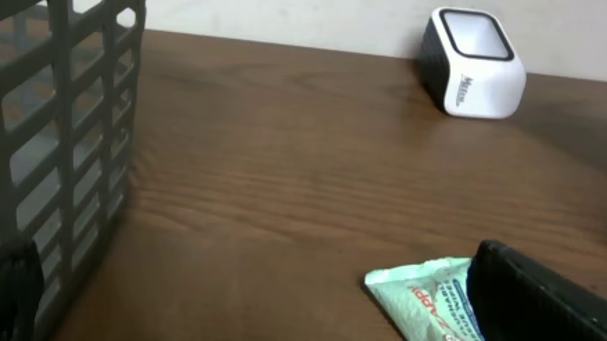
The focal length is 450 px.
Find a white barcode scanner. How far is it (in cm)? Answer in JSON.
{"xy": [473, 71], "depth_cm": 46.8}
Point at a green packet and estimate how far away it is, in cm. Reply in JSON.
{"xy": [420, 293], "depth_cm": 26.9}
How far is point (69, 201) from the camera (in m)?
0.206
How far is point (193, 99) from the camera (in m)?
0.474
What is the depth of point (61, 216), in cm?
20.4
